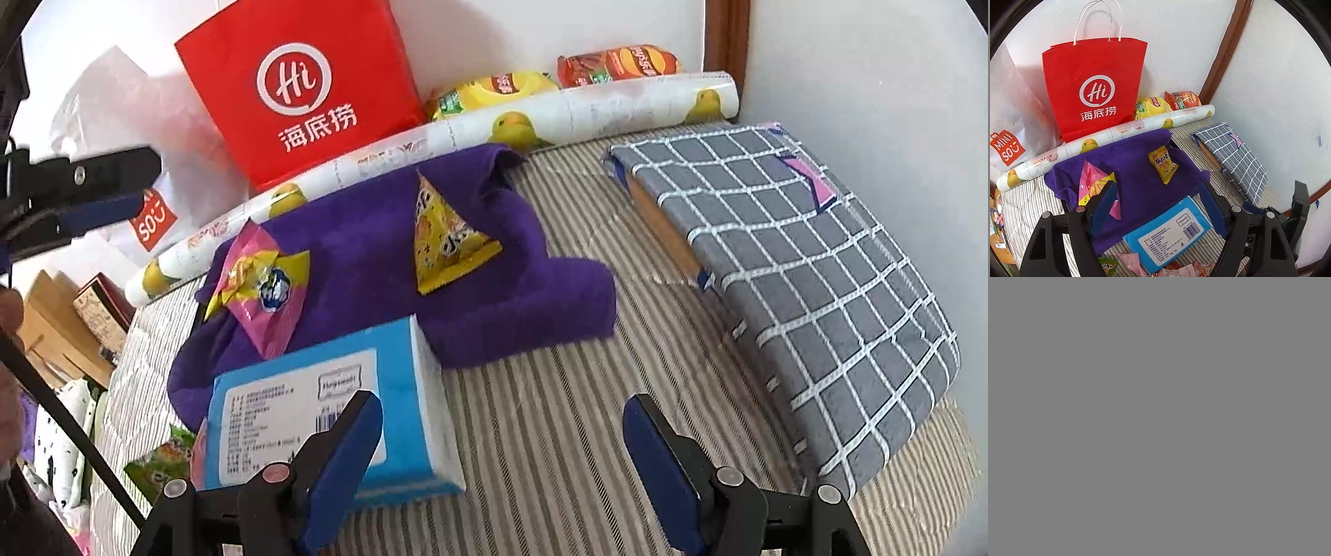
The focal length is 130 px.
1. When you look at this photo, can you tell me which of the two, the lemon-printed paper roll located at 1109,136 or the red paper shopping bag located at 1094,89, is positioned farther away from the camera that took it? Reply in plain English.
My answer is the lemon-printed paper roll.
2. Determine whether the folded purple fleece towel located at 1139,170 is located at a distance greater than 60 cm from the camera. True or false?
False.
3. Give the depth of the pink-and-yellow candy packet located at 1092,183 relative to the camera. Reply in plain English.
I'd estimate 21.6 cm.
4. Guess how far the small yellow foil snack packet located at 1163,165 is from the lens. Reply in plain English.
Estimated at 31.2 cm.
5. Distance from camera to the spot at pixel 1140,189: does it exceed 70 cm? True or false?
False.
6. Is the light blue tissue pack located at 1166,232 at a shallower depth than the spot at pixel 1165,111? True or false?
True.
